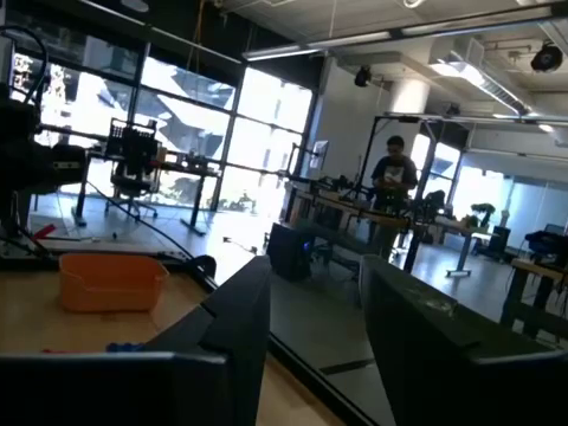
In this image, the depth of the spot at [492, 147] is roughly 4.69 m.
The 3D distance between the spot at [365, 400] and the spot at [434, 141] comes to 3.44 m.
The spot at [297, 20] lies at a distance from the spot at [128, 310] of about 4.48 m.
